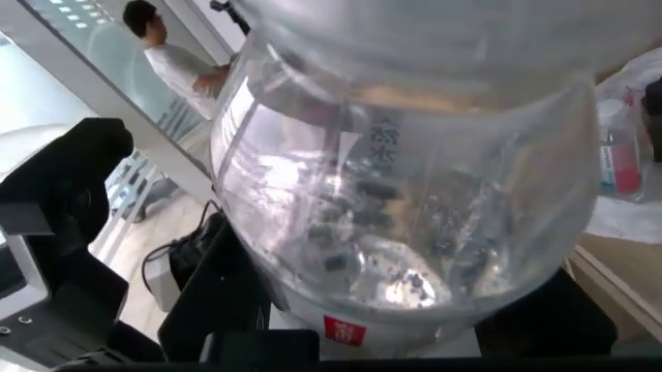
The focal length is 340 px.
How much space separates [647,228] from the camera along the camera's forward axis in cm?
45.6
